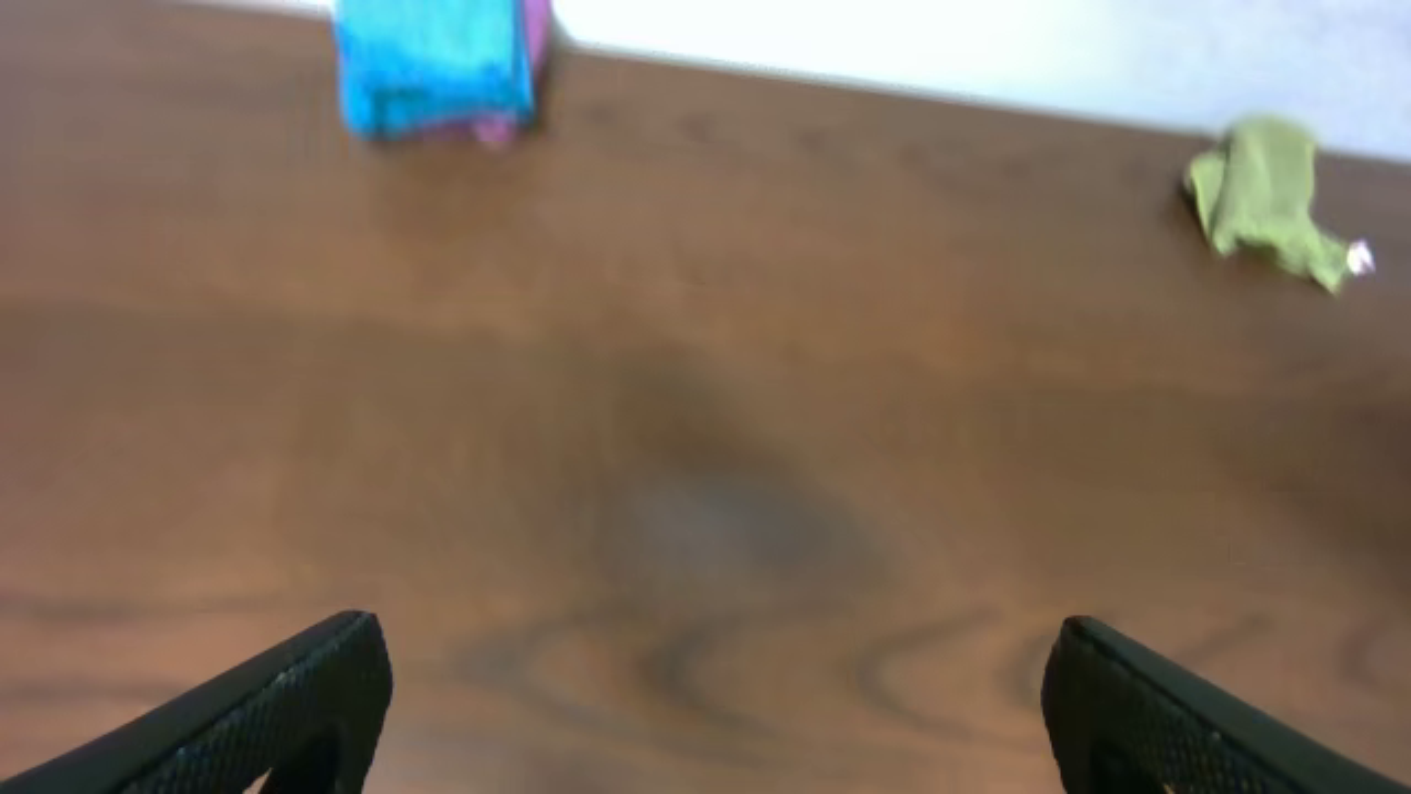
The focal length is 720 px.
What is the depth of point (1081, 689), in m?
0.087
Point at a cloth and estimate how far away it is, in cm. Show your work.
Pixel: (1251, 177)
Edge pixels: (1232, 130), (1304, 277)
Apparent span = sqrt((1304 - 1232)^2 + (277 - 130)^2) = 164 px
Physical span: about 15.5 cm
Depth = focal length * physical span / apparent span = 720 * 15.5 / 164 = 68.0 cm
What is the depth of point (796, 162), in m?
0.641
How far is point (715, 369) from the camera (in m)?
0.505
